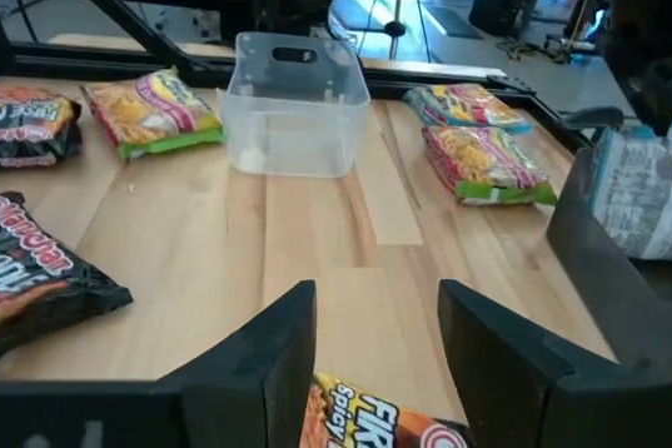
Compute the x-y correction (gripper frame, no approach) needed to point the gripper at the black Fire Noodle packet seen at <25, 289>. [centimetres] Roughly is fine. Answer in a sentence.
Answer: It's 19 centimeters left and 6 centimeters down.
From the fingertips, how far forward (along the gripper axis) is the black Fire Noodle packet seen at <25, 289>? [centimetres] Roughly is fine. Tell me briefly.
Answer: 11 centimeters in the pointing direction.
